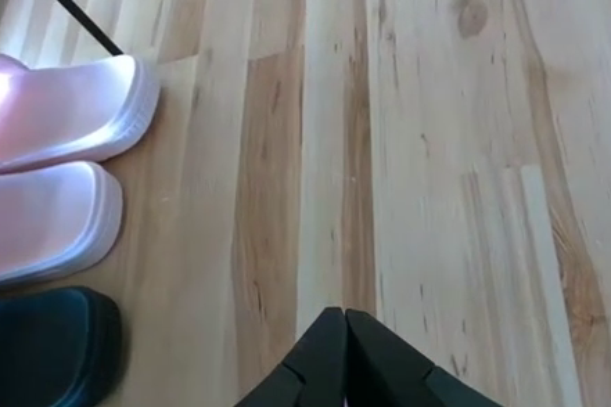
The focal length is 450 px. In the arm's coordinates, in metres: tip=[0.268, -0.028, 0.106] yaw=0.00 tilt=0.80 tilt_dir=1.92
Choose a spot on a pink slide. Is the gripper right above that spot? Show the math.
Pink slide: pixel (15, 118)
Where the gripper would land: (415, 385)
Error right in the picture ≈ -0.288 m
Error up in the picture ≈ 0.210 m
Picture right, in the arm's axes = (cos(yaw), sin(yaw)) = (cos(0.00), sin(0.00)) = (1.000, 0.000)
Picture up, in the arm's axes = (-sin(yaw), cos(yaw)) = (0.000, 1.000)
Move = error right × picture right + error up × picture up = -0.288 × (1.000, 0.000) + 0.210 × (0.000, 1.000) = (-0.288, 0.210) m
Target = tip + move = (0.268, -0.028) + (-0.288, 0.210) = (-0.020, 0.182) m
Distance to move = √((-0.288)² + 0.210²) = 0.356 m
Lined up (within 0.02 m)? 0.356 ≥ 0.02, so no
